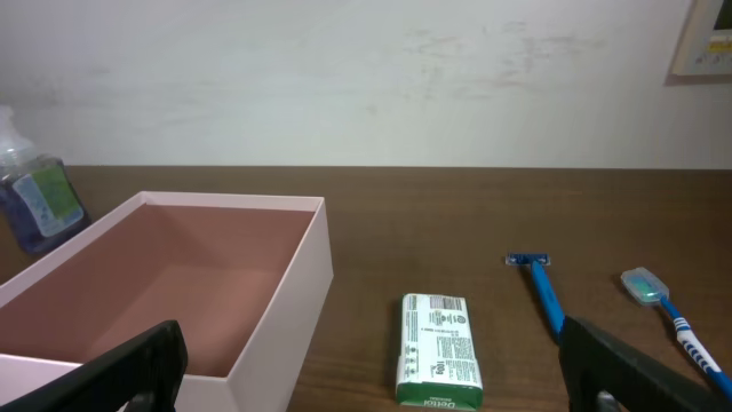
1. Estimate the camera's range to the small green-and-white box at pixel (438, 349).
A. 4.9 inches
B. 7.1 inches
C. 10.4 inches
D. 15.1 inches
C
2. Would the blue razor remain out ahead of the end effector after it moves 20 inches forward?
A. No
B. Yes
A
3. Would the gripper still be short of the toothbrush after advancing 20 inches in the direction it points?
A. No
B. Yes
A
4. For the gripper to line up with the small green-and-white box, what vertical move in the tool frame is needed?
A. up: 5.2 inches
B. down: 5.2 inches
B
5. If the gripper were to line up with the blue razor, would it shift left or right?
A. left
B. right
B
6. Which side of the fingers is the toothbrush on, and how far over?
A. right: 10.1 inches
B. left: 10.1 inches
A
